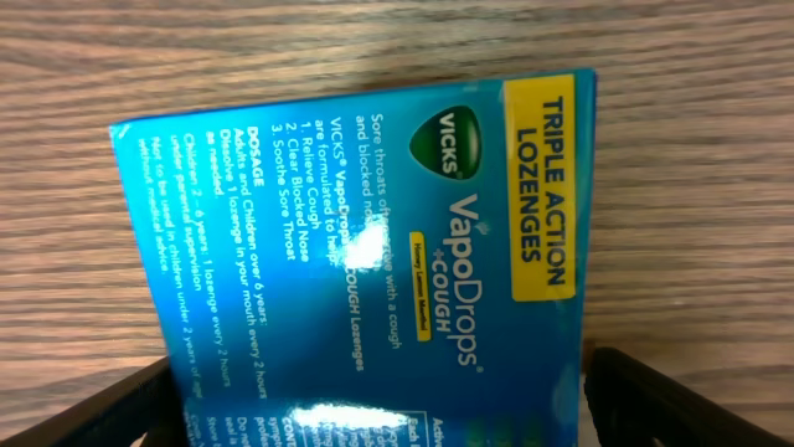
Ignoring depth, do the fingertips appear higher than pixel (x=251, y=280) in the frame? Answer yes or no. No.
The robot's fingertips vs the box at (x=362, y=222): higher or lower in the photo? Lower.
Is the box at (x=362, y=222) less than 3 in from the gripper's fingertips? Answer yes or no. Yes.
